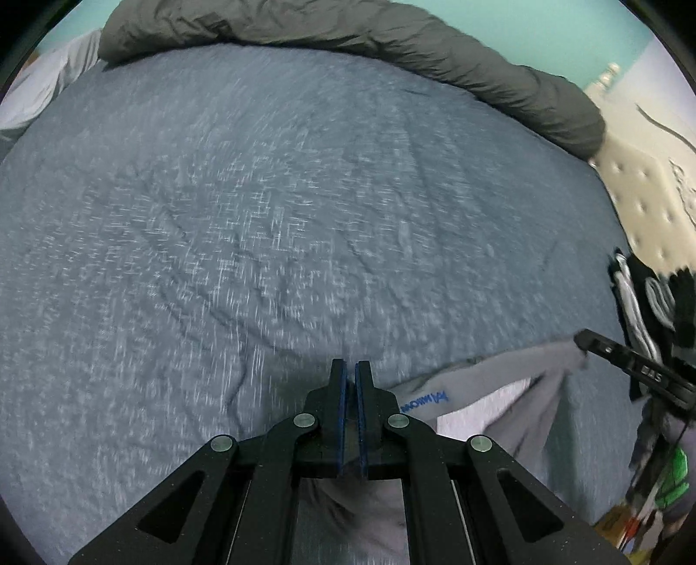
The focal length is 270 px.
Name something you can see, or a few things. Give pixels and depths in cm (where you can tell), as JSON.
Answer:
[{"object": "cream headboard", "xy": [643, 191]}, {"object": "rolled dark grey duvet", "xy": [348, 39]}, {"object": "grey garment", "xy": [486, 391], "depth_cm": 22.1}, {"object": "blue-grey bed", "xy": [283, 217], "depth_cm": 26.0}]

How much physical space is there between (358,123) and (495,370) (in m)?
0.390

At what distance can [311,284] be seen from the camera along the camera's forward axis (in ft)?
0.801

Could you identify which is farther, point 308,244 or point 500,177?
point 500,177

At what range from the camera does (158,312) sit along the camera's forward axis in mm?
190

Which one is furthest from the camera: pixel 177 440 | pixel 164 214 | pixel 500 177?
pixel 500 177

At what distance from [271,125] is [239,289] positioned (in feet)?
0.805

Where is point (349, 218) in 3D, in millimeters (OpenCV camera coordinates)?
(-2, -83, 282)

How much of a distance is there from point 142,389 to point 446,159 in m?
0.512

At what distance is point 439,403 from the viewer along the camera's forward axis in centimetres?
20.3

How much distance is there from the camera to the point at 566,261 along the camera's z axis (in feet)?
1.309

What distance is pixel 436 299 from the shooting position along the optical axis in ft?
0.913

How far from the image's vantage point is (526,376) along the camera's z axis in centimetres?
24.0

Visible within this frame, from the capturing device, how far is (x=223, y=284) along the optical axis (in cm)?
21.8

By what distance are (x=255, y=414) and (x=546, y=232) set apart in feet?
1.824

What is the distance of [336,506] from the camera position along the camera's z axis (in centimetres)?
15.2

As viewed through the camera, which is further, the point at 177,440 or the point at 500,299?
the point at 500,299

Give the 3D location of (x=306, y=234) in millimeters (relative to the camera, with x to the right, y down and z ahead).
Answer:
(-45, -60, 260)
